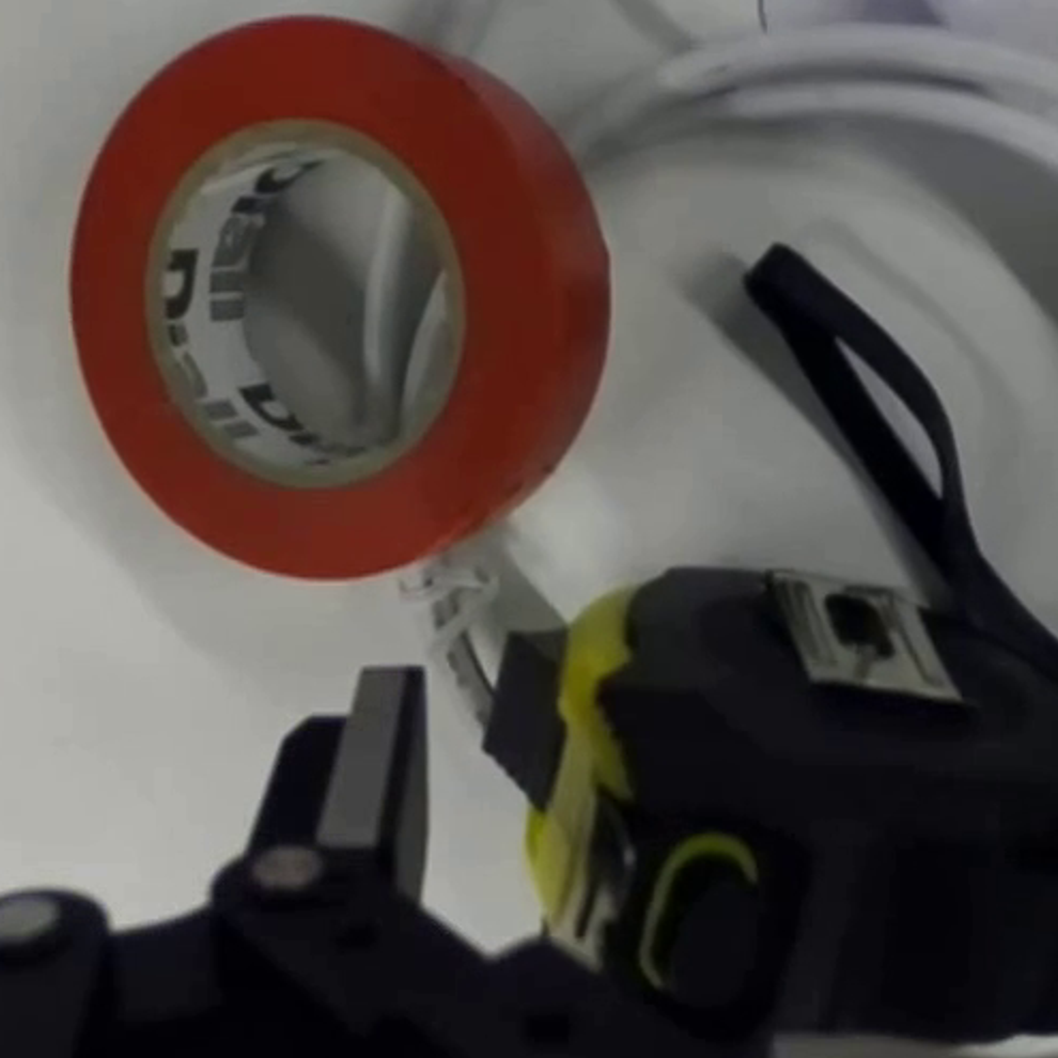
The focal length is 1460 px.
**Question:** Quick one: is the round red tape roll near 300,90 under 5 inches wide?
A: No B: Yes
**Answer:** B

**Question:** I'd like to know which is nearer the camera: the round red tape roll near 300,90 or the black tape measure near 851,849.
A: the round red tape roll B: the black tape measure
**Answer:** B

